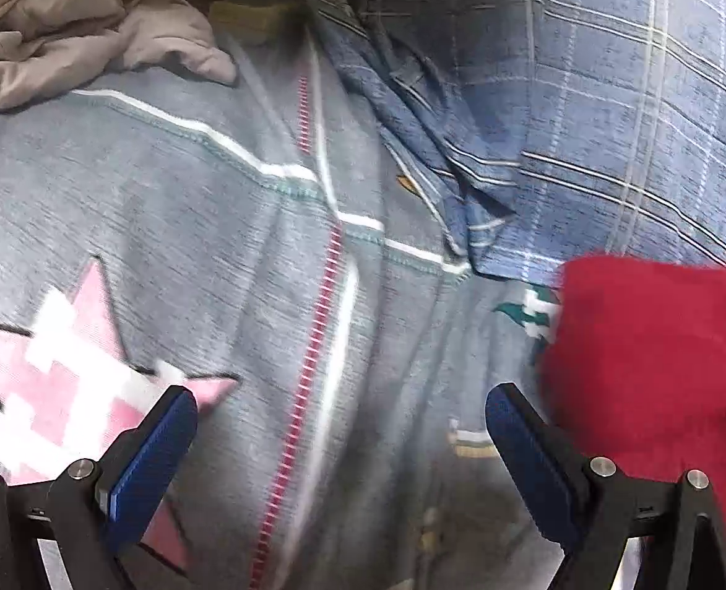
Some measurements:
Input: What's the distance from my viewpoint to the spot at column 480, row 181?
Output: 27.9cm.
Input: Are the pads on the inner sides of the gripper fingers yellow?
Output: No, they are blue.
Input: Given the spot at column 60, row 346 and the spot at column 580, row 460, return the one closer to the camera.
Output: The spot at column 580, row 460.
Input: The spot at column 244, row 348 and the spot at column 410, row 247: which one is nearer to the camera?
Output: The spot at column 244, row 348.
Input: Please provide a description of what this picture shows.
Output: Two dark gripper fingers with blue pads are positioned above a rumpled gray patterned fabric, with a blue plaid cloth, a red cloth and a beige-brown cloth lying around it.
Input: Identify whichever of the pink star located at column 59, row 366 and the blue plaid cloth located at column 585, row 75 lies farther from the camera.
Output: The blue plaid cloth.
